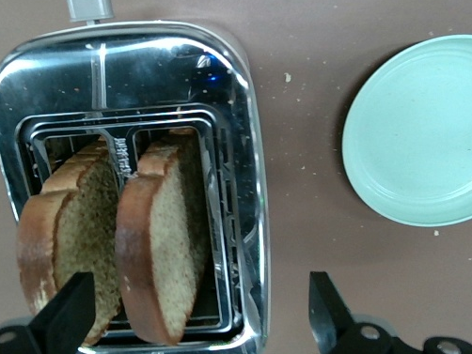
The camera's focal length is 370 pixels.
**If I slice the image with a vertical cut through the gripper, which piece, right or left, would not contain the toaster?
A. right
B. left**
A

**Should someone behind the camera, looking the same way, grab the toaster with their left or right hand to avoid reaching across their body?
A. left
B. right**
A

